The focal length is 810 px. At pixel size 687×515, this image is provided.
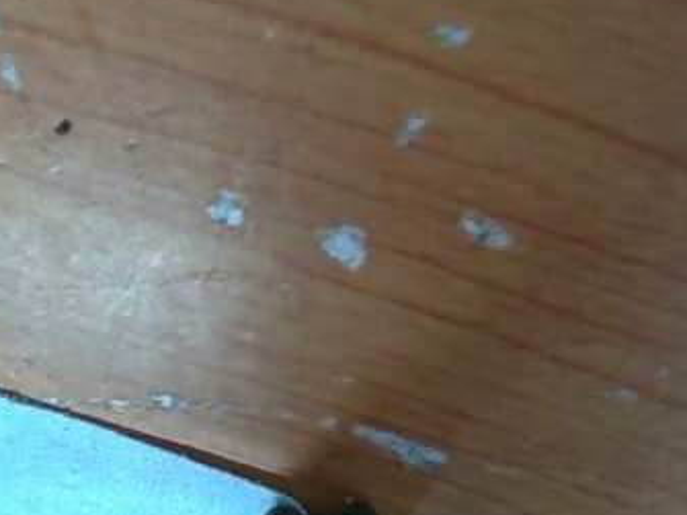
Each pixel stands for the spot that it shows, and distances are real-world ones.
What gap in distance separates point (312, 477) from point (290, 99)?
44 millimetres

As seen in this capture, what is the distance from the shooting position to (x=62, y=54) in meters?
0.07

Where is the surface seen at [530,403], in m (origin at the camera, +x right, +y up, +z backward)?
(0.019, -0.015, -0.084)

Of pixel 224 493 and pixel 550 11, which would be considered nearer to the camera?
pixel 550 11

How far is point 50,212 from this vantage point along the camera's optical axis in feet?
0.27

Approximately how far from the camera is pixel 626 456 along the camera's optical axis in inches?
3.35

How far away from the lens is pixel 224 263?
0.08 meters

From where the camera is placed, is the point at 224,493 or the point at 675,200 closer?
the point at 675,200

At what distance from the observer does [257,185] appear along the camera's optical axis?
7.8 centimetres

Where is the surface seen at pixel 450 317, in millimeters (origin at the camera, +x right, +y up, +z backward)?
(11, -6, -81)

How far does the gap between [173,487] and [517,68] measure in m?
0.06

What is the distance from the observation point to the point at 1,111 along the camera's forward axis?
0.08m

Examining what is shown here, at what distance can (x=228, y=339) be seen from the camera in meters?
0.09

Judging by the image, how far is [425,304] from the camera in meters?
0.08

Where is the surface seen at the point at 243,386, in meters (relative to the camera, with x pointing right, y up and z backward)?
(-0.011, -0.014, -0.088)

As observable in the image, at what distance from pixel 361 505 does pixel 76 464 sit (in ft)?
0.12

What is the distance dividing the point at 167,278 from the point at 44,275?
1.4 cm

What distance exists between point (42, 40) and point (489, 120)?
42mm

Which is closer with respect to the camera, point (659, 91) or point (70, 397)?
point (659, 91)

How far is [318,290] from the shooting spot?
82 mm
